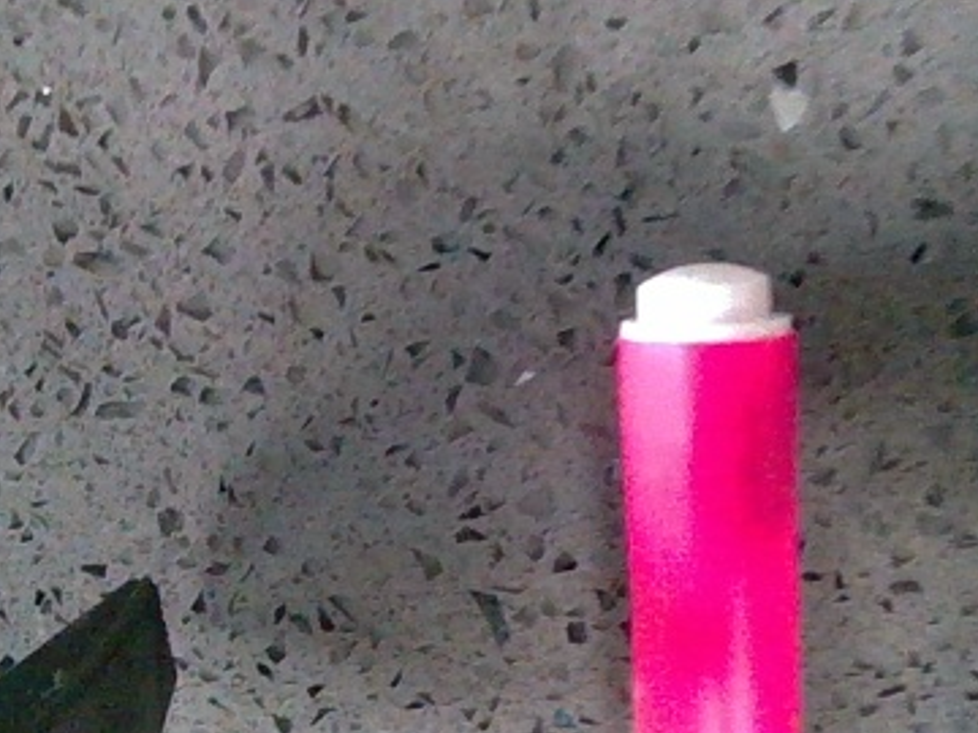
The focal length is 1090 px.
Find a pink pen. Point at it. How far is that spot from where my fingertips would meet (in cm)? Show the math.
Where the fingertips would meet: pixel (589, 617), depth ≈ 10.0 cm
Pink pen: pixel (713, 631), depth ≈ 9.2 cm
Forward = object depth - fingertip depth = 9.2 - 10.0 = -0.8 cm
Right of the fingertips ≈ 1.0 cm
Down from the fingertips ≈ -0.1 cm
Distance = √(forward² + right² + down²) = √((-0.8)² + 1.0² + (-0.1)²) = 1.3 cm
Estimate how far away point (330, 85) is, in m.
0.10
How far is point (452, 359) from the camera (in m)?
0.10
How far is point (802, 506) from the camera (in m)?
0.10
